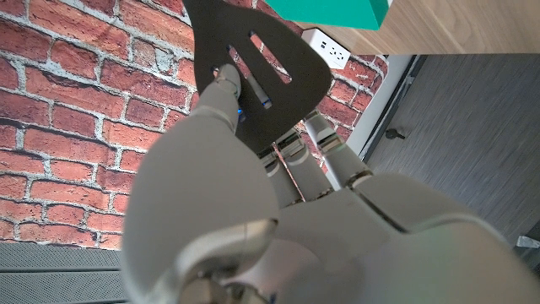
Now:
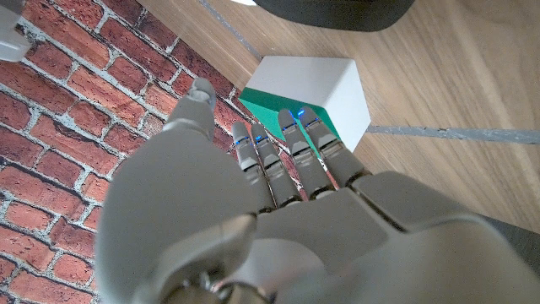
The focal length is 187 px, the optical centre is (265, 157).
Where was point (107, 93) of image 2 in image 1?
[79, 22]
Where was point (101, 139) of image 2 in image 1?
[98, 82]
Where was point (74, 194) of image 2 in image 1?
[100, 143]
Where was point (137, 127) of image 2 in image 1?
[128, 58]
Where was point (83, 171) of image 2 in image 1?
[96, 119]
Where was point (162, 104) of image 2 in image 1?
[144, 22]
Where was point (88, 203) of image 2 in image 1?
[116, 149]
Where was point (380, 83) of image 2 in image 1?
out of view
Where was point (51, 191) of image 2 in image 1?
[78, 144]
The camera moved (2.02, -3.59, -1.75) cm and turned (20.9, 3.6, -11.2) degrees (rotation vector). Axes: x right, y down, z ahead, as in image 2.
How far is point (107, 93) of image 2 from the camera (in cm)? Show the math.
In image 1: (79, 22)
Lens distortion: small, but non-square pixels can throw off triangulation
Depth ≈ 50.0 cm
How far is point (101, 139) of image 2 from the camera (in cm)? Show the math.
In image 1: (98, 82)
Lens distortion: small, but non-square pixels can throw off triangulation
Depth ≈ 50.5 cm
